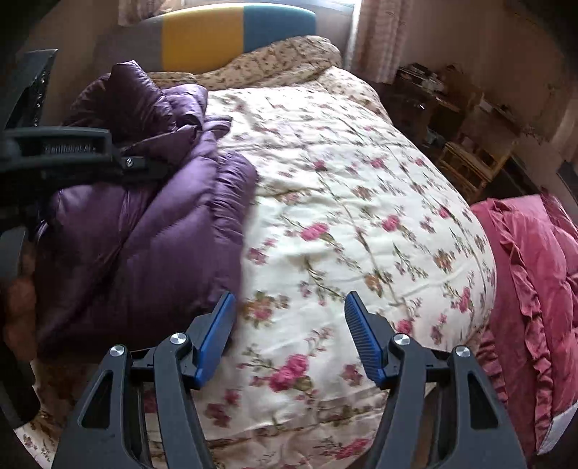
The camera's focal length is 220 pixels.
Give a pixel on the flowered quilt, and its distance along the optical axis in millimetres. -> (354, 202), 235 millimetres
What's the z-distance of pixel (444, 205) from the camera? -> Pixel (444, 205) sits about 254 millimetres away.
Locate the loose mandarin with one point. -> I can't spot any loose mandarin.
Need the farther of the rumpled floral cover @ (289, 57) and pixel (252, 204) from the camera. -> That would be the rumpled floral cover @ (289, 57).
